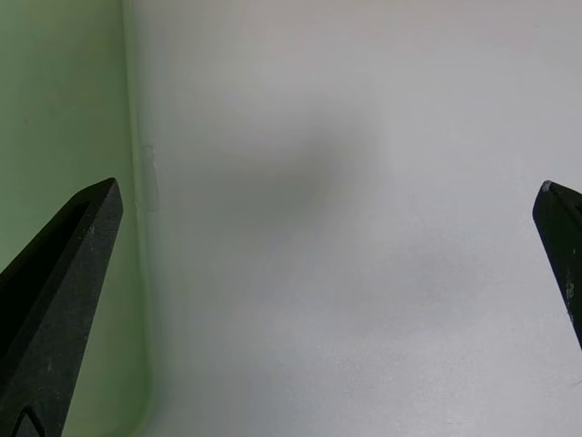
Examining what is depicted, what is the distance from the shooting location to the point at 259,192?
25.1 cm

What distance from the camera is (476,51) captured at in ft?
0.834

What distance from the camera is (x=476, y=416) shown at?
0.246m

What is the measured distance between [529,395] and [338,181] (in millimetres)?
131

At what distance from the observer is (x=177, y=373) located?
24.8 centimetres

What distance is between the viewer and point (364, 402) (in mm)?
247

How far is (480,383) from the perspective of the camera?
0.247 metres

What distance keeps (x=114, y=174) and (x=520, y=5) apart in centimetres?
20.7

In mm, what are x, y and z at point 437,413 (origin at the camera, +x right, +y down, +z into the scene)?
(67, 89, 246)

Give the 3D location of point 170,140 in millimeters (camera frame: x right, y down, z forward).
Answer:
(-57, -36, 252)

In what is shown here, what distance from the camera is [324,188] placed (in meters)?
0.251

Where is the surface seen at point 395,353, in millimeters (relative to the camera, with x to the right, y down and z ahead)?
(48, 62, 248)

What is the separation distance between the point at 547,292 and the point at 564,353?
0.029 m

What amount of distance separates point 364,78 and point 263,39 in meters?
0.051

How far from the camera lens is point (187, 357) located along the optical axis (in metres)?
0.248

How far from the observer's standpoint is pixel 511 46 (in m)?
0.254

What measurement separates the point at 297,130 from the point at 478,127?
8.4 cm

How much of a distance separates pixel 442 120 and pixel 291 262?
0.316ft
